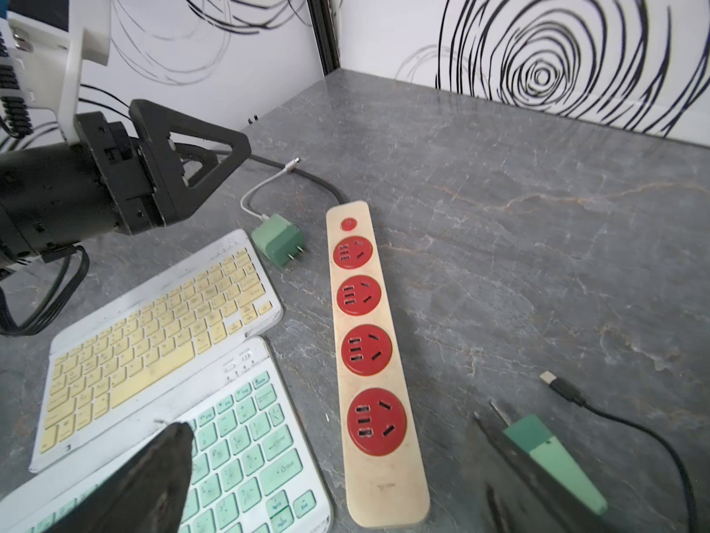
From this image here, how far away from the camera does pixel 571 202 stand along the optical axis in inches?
11.88

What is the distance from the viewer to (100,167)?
15.3 cm

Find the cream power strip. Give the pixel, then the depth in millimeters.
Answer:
(365, 351), 215 millimeters

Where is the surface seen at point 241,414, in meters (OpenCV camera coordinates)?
(-0.091, 0.109, 0.230)

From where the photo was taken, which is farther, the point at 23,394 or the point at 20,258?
the point at 23,394

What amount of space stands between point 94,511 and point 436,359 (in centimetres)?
21.3

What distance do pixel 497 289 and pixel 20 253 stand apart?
0.331 m

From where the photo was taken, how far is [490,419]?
0.677ft

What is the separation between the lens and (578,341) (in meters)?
0.227

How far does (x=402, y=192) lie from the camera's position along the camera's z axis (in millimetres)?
356

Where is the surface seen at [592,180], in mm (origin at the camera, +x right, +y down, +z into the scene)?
(230, -78, 313)

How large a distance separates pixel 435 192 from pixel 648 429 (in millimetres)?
242

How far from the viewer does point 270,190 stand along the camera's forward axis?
41.4 cm

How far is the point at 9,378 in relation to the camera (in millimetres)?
299

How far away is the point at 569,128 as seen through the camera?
365mm

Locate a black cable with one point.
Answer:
(631, 424)

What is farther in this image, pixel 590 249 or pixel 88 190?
pixel 590 249

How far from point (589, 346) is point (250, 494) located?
0.253 m
